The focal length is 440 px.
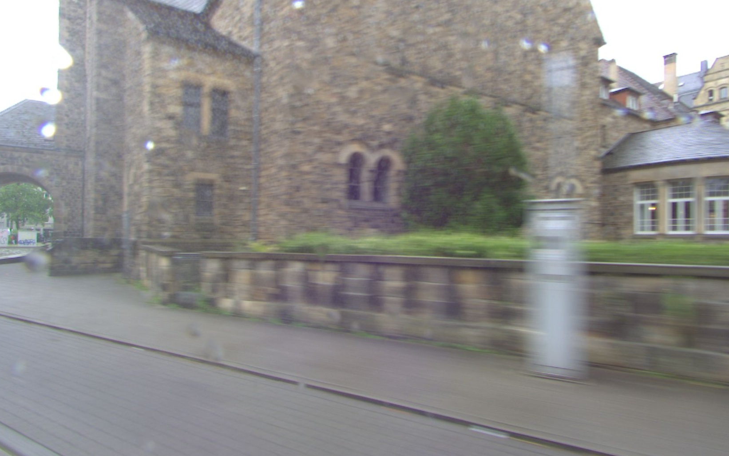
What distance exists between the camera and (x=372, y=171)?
13.5m

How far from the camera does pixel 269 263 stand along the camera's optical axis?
7.33 metres

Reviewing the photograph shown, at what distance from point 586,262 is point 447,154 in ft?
24.1

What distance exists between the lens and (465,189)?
45.9 feet

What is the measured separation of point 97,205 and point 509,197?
1533cm

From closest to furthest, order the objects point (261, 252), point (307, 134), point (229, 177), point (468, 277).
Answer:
point (468, 277) < point (261, 252) < point (307, 134) < point (229, 177)

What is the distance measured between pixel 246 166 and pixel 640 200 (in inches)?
796

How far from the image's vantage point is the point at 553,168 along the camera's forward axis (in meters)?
18.8

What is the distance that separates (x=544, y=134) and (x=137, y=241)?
15.9 m

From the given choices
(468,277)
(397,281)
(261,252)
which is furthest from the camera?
(261,252)

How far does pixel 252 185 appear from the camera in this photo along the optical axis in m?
13.8

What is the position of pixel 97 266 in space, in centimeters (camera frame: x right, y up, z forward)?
(-928, -129, 1517)

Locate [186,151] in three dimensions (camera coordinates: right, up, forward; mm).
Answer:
(-5186, 2134, 12727)

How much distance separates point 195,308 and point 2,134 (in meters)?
29.7

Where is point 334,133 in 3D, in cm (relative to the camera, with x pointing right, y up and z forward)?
(-88, 267, 1280)

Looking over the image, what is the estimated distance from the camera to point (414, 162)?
41.3ft

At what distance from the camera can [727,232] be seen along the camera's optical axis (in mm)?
19769

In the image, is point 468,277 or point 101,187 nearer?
point 468,277

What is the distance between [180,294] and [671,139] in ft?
84.0

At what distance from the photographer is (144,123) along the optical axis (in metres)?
12.9

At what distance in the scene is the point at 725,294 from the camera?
13.6 feet

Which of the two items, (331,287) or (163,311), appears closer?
(331,287)

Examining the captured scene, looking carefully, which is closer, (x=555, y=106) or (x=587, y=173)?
(x=555, y=106)
